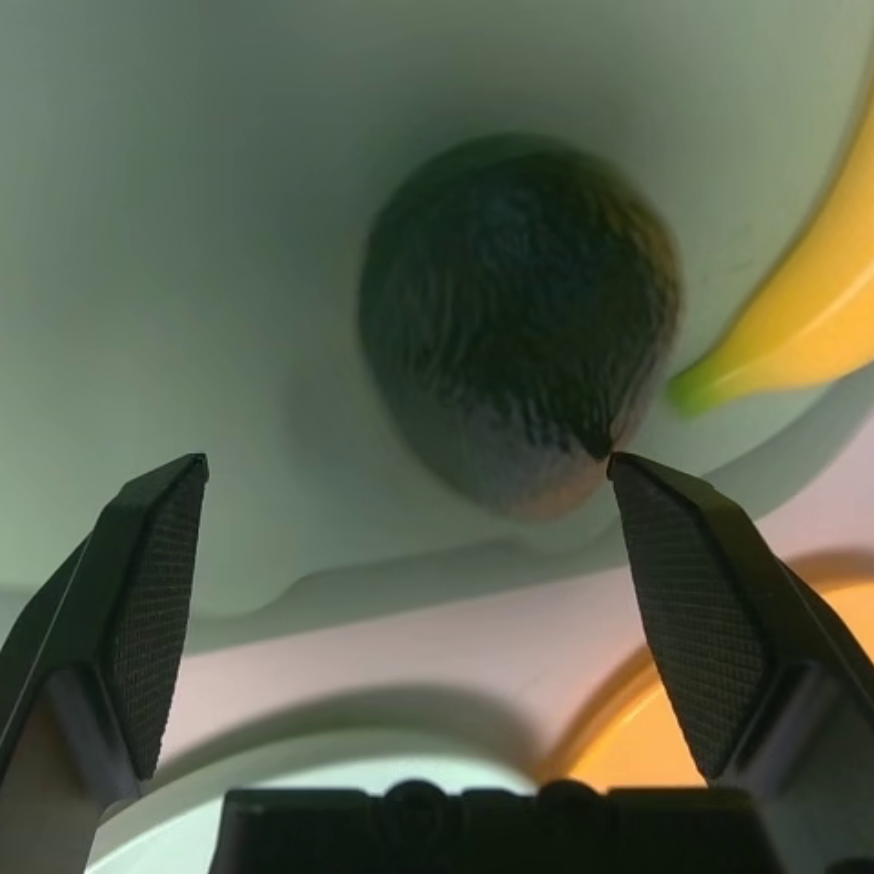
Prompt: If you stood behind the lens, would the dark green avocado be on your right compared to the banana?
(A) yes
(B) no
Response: (B)

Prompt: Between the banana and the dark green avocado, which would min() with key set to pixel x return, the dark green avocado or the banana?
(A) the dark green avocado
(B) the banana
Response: (A)

